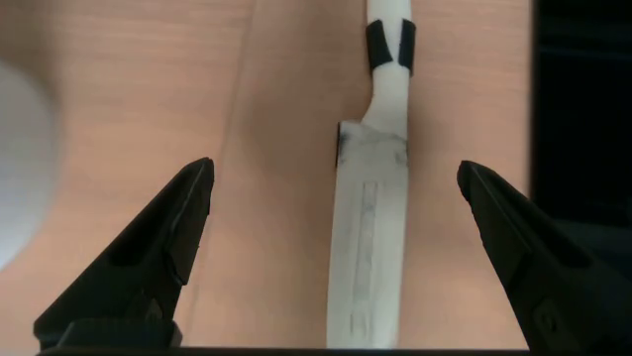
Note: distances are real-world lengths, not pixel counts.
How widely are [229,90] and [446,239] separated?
18.2 cm

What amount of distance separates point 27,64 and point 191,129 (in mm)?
145

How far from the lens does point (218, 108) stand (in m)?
0.23

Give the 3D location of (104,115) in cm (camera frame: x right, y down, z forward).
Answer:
(-15.7, -4.6, 23.6)

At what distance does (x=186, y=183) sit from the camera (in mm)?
103

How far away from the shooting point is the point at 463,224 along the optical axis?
0.21 metres

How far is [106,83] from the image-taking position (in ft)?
0.79

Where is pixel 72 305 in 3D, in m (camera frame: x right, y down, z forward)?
(-0.049, 0.026, 0.064)

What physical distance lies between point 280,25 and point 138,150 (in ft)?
0.46

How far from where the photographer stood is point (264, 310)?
20.4cm

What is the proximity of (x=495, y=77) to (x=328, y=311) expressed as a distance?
19.7 centimetres

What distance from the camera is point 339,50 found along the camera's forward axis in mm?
239

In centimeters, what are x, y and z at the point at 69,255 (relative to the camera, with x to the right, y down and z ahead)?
(-16.6, 5.2, 21.5)

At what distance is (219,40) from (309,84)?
80 millimetres

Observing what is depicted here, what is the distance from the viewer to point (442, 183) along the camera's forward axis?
0.21 m

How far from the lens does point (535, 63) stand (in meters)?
0.23

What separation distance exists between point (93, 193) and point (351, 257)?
183 mm

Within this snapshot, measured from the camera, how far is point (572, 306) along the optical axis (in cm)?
7.0
